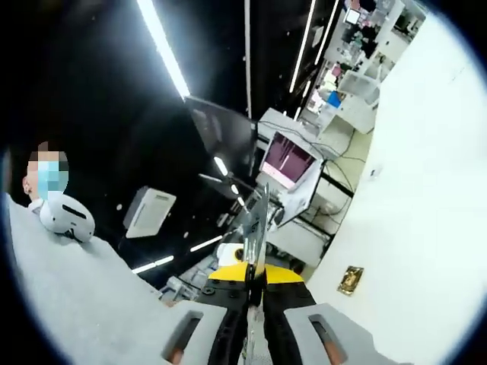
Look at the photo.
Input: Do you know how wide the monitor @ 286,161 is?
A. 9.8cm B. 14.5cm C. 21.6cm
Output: C
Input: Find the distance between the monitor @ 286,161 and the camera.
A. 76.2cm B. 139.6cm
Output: A
